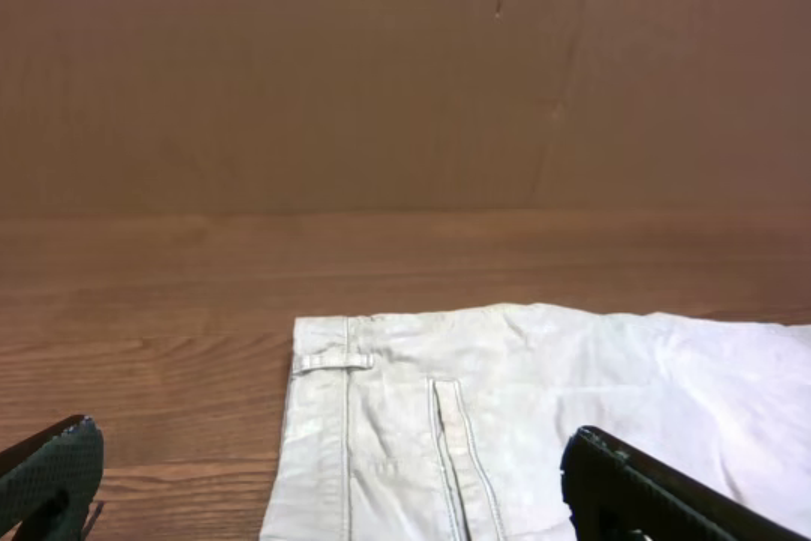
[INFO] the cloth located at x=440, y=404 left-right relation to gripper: Right
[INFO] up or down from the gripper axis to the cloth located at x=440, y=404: Down
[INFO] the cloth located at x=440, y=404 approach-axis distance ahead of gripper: 189 millimeters
